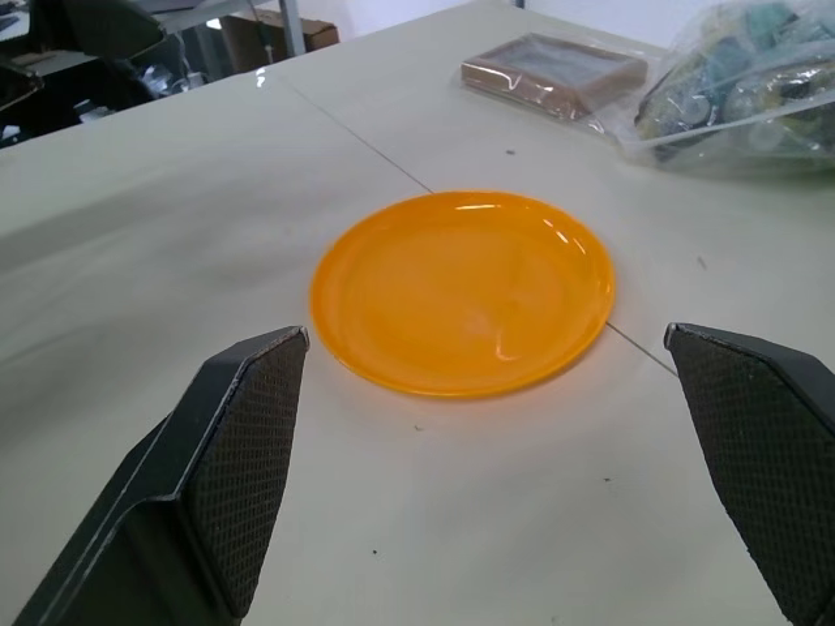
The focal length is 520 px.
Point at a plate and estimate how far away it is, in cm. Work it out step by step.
Location: (457, 294)
Edge pixels: (311, 294), (613, 294)
Apparent span = 613 - 311 = 302 px
Actual span ≈ 19.9 cm
Depth = focal length · actual span / apparent span = 520 · 19.9 / 302 = 34.3 cm
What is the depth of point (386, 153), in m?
0.52
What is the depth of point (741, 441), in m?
0.08
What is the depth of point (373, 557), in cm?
23.3
